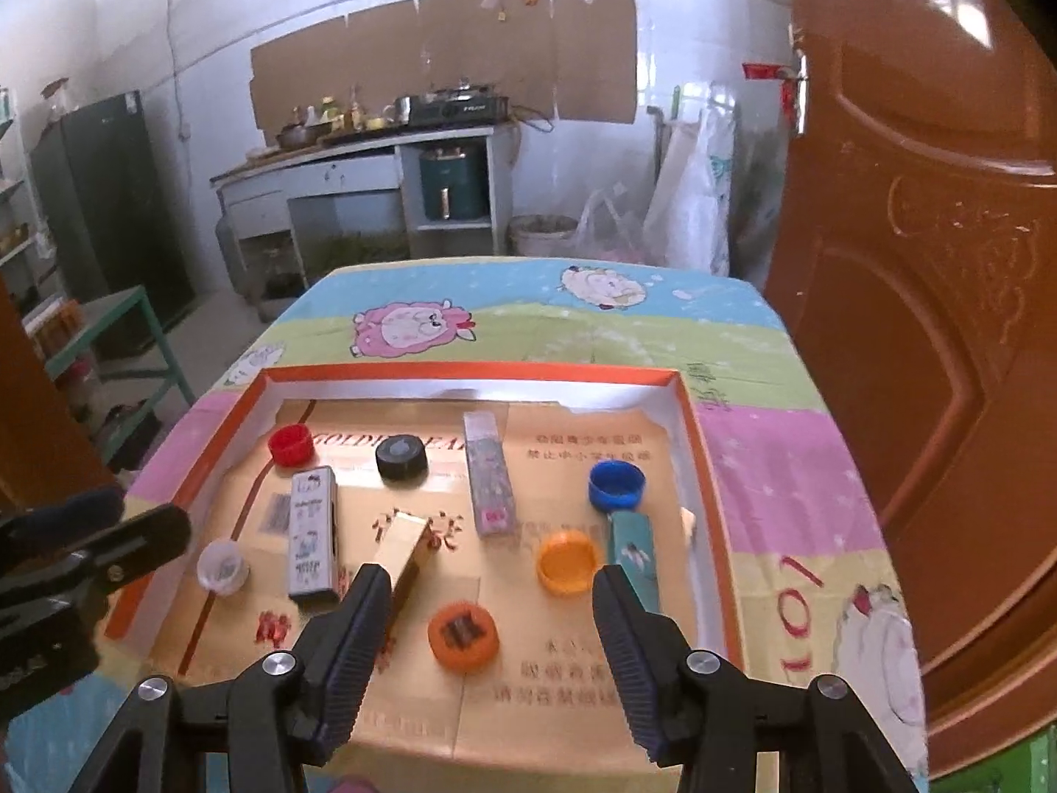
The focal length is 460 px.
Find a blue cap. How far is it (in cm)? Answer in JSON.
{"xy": [616, 481], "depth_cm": 23.5}
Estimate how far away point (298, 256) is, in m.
1.620
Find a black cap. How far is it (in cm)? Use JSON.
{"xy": [399, 455], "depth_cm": 25.3}
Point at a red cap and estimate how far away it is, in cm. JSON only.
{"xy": [292, 448], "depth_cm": 26.5}
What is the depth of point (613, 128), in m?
1.469
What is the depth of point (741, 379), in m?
0.319
